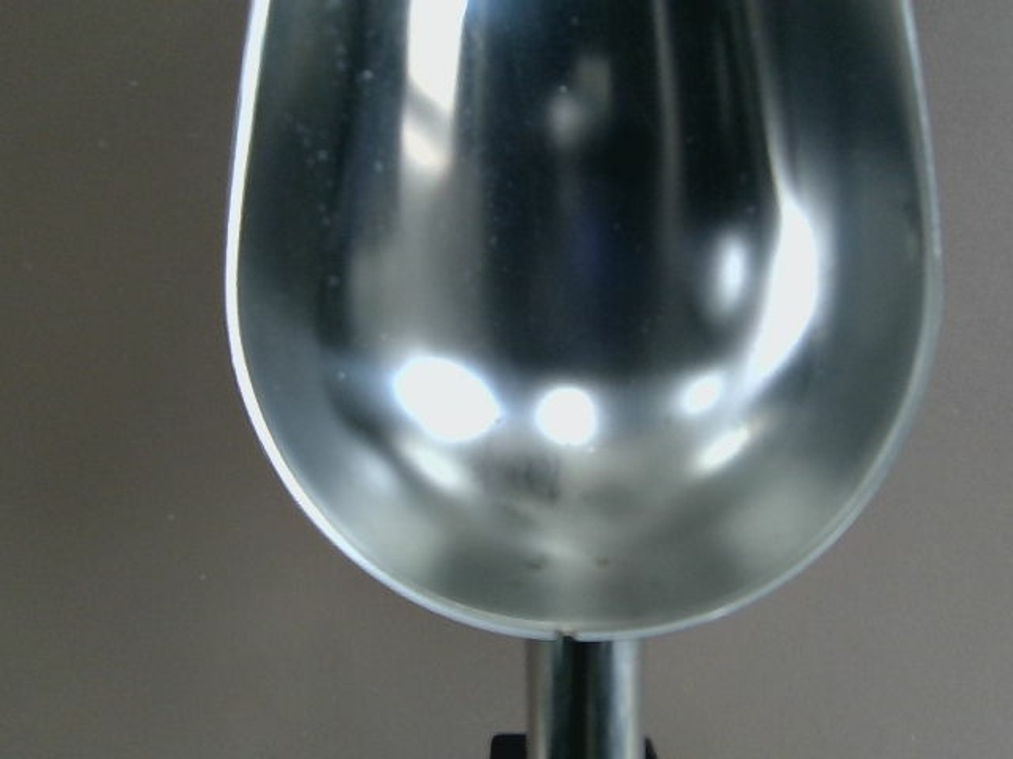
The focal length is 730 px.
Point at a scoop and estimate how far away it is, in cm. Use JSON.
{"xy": [581, 288], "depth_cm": 12.8}
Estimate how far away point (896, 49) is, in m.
0.138
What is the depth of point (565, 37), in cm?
12.6
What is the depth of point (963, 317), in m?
0.190
